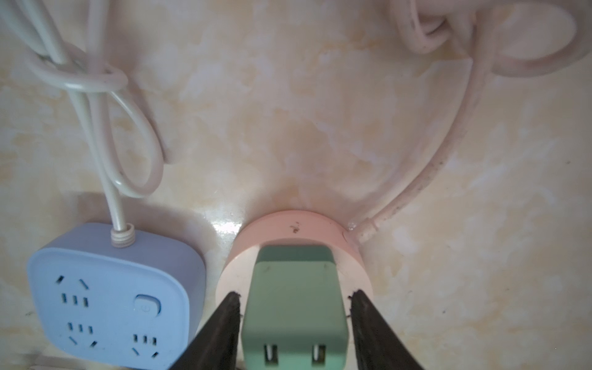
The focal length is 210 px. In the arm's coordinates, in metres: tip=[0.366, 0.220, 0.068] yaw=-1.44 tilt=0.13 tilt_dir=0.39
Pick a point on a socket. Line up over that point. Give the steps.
Socket: pixel (289, 229)
Where the gripper would land: (291, 304)
Gap right in the image ~ -0.003 m
Gap up in the image ~ 0.017 m
Image right, in the arm's axes = (cos(yaw), sin(yaw)) = (cos(-1.44), sin(-1.44)) = (0.130, -0.991)
Image up, in the arm's axes = (-sin(yaw), cos(yaw)) = (0.991, 0.130)
Move = gap right * image right + gap up * image up = -0.003 * (0.130, -0.991) + 0.017 * (0.991, 0.130) = (0.016, 0.005) m
Goal = tip + move = (0.366, 0.220) + (0.016, 0.005) = (0.382, 0.225) m
Distance to move = sqrt(0.016**2 + 0.005**2) = 0.017 m
Lined up before moving (within 0.02 m)? 0.017 < 0.02, so yes
